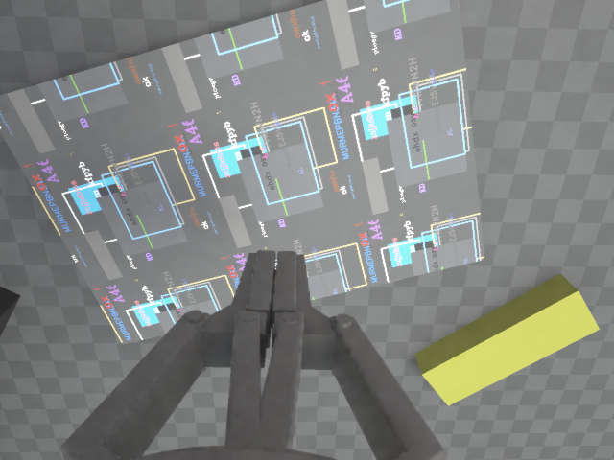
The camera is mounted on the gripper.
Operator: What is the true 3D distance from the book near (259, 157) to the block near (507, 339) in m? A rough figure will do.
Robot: 0.21 m
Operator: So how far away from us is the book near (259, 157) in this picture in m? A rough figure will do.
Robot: 0.25 m
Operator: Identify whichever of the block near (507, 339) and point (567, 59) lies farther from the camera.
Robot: The block near (507, 339)
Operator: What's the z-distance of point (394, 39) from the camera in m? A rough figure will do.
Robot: 0.22 m
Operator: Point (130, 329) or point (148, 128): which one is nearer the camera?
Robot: Point (148, 128)
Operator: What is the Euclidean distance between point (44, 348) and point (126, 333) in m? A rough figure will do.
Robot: 0.07 m
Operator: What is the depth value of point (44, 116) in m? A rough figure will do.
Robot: 0.23 m
